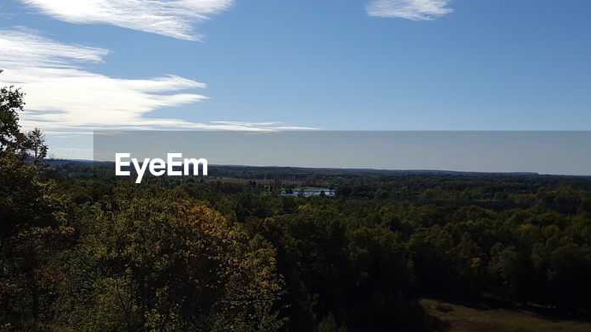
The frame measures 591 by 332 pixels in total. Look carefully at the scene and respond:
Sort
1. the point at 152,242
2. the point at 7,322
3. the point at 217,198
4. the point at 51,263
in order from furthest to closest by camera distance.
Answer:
the point at 217,198 → the point at 51,263 → the point at 7,322 → the point at 152,242

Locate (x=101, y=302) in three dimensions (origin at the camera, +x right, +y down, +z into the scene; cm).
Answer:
(-536, 377, 1485)

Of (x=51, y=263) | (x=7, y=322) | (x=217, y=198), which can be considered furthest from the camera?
(x=217, y=198)

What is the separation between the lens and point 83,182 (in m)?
64.9

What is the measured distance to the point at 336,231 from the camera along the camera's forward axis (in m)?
65.4

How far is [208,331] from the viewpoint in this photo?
14.9 m

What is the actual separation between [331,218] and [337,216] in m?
3.12

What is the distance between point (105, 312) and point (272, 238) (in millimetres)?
32679

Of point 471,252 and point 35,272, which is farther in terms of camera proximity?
point 471,252

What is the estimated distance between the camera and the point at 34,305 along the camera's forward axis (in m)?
21.6

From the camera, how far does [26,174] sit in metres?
16.2

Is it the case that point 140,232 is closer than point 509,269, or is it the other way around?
point 140,232

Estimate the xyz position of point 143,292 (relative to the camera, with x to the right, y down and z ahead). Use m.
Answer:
(-3.72, 3.08, 13.20)

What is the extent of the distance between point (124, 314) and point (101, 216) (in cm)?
306

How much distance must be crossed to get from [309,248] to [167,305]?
161 feet

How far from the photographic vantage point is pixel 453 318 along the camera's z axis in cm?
6779

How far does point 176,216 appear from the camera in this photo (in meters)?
14.4

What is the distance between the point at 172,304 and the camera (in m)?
13.8

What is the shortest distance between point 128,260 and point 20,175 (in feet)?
17.9

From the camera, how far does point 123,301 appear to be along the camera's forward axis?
13.2 meters

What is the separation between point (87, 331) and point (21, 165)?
5.72 m

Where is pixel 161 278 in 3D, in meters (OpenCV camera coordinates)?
(-3.32, 2.77, 13.35)

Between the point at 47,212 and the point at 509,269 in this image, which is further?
the point at 509,269
